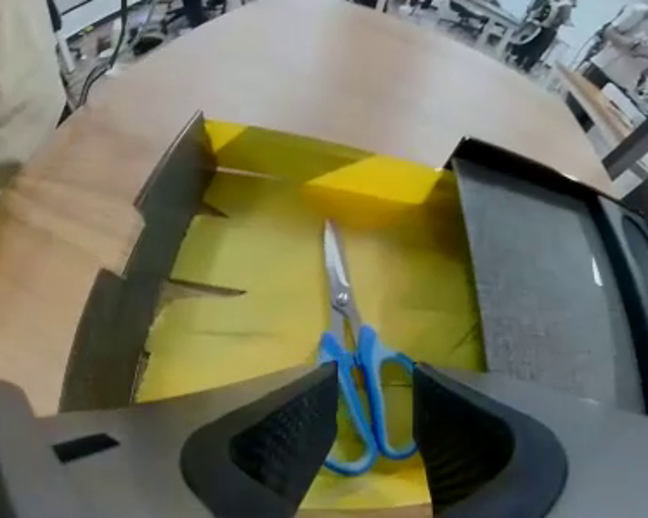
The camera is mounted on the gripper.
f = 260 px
Going straight from the wooden table seen at (x=309, y=61) to the surface at (x=146, y=210) covers 287 millimeters.
The depth of the open box seen at (x=246, y=323) is 156 millimeters.
As far as I can tell, the surface at (x=182, y=155) is 148 millimeters from the camera.
